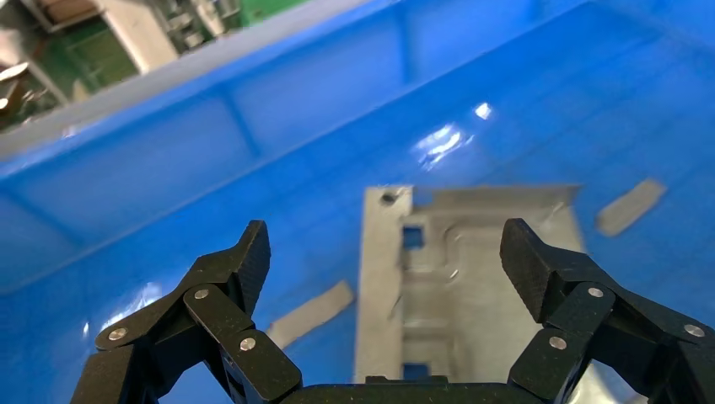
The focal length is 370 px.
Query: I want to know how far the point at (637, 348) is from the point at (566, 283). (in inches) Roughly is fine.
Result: I'd say 1 inch.
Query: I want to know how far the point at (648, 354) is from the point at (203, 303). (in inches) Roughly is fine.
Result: I'd say 5 inches.
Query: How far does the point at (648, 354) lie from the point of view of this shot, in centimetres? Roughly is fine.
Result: It's 9 centimetres away.
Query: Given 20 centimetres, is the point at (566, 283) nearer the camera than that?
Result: yes
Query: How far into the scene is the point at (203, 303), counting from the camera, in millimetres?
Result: Around 102 millimetres.
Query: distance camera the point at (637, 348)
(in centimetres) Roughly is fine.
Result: I'd estimate 10 centimetres.
